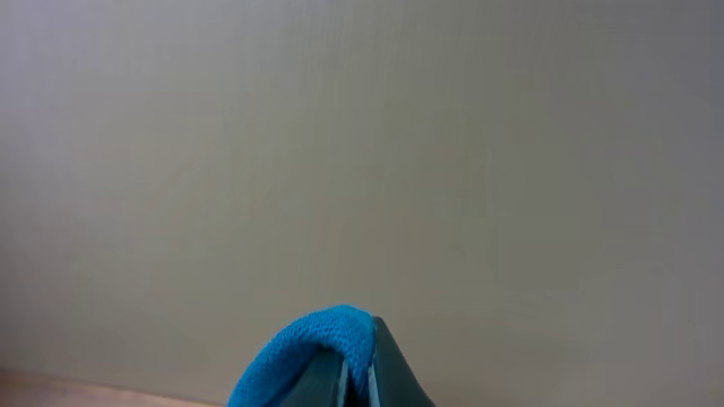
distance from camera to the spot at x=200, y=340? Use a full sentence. From where the picture was taken, the spot at x=200, y=340 is about 57.0 centimetres away.
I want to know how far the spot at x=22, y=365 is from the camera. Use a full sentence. Measured from the camera, the spot at x=22, y=365 is 62.7 centimetres away.
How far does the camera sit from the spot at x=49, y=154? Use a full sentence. The distance from the camera to the spot at x=49, y=154 is 47.7 centimetres.
